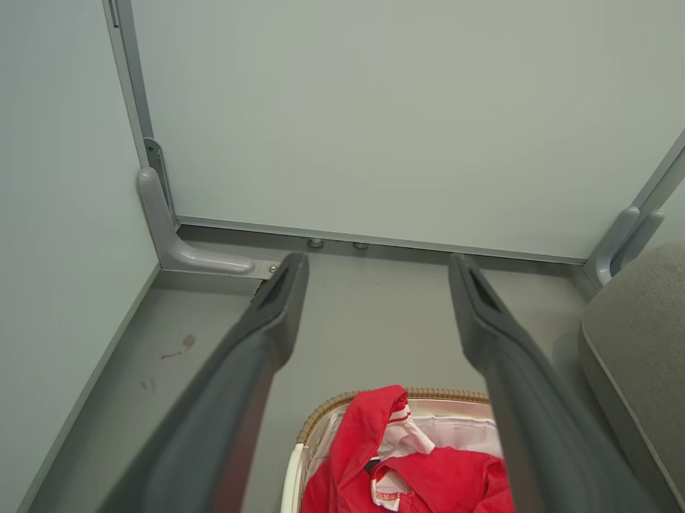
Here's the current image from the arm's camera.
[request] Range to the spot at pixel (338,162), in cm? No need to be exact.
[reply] Maybe 63 centimeters.
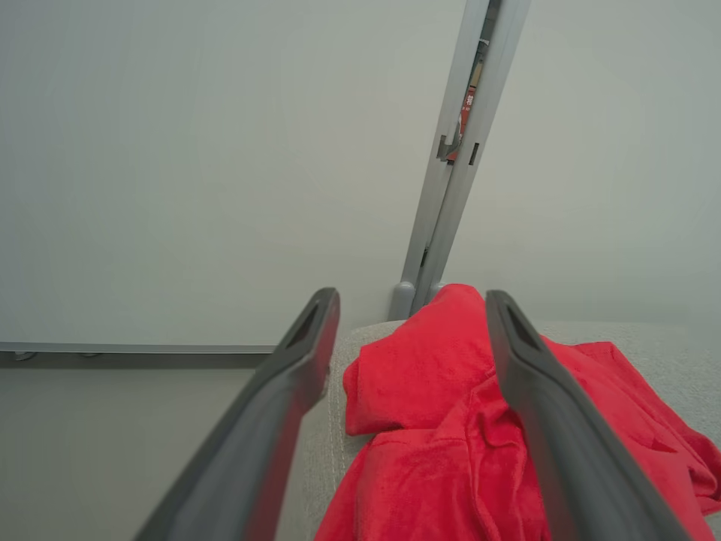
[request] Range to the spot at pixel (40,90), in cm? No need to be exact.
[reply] Maybe 46 centimeters.
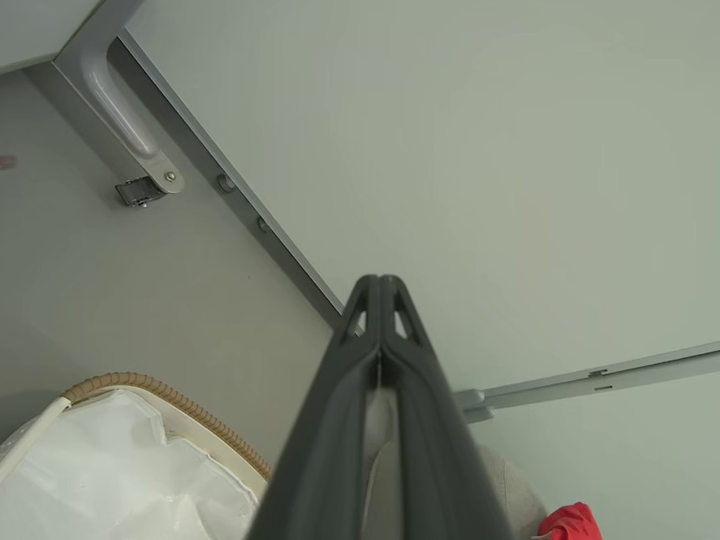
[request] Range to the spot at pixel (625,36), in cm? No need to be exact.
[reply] Maybe 44 centimeters.
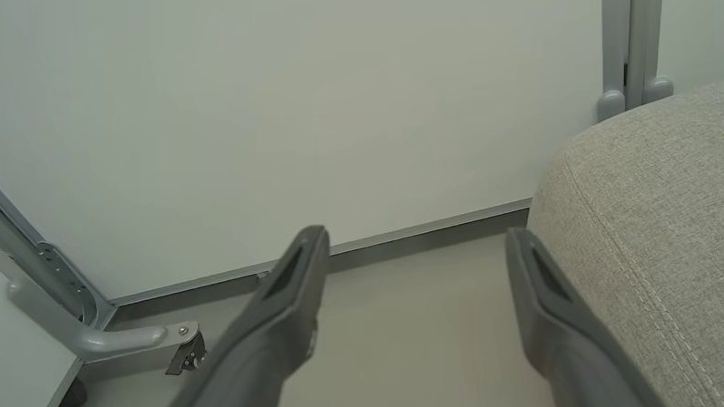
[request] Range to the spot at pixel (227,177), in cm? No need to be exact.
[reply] Maybe 73 centimeters.
